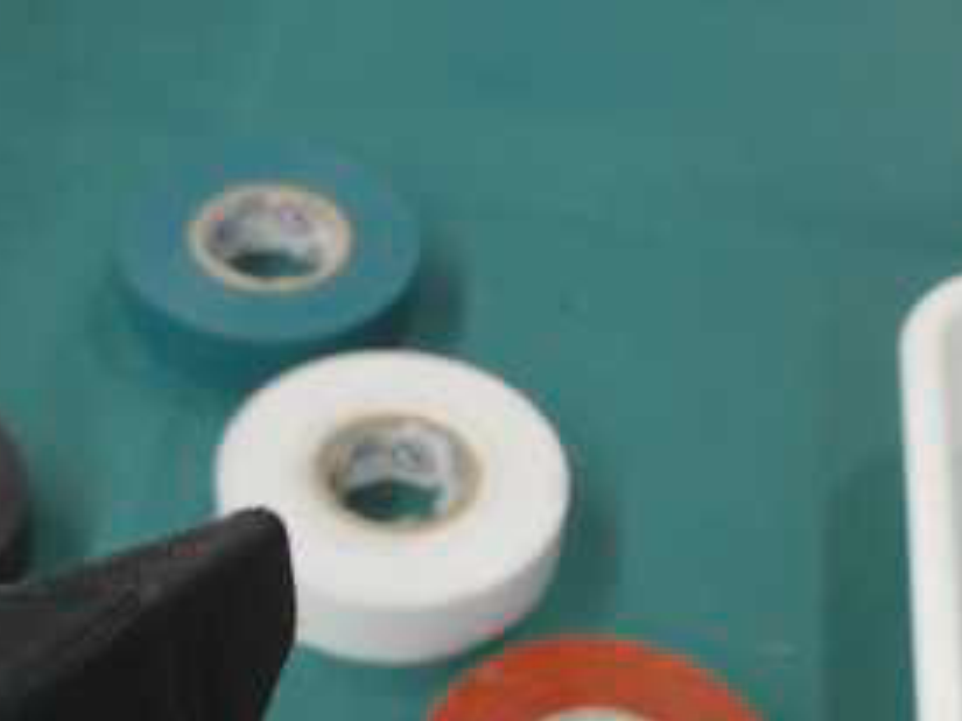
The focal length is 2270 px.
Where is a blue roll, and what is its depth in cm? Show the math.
Location: (264, 253)
Endpoints: (120, 260), (418, 260)
Size in the image = 418 - 120 = 298 px
True size: about 6.7 cm
Depth = focal length * true size / size in the image = 2270 * 6.7 / 298 = 51.0 cm
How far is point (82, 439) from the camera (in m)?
0.495
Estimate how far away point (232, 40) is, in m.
0.598
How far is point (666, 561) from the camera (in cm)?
49.5
